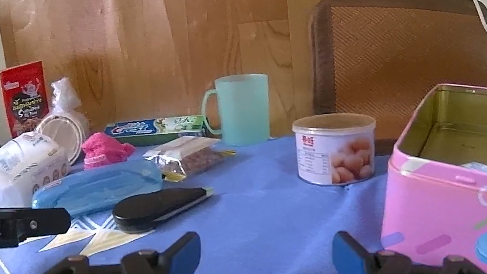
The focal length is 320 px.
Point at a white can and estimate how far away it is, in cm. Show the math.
Location: (336, 145)
Edge pixels: (296, 149), (374, 149)
Span in pixels = 374 - 296 = 78 px
Physical span ≈ 7.6 cm
Distance = focal length * physical span / span in pixels = 320 * 7.6 / 78 = 31.2 cm
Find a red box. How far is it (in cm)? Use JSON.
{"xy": [25, 101], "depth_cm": 45.4}
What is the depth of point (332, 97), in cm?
51.0
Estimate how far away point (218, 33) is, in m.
0.523
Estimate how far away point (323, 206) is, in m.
0.262
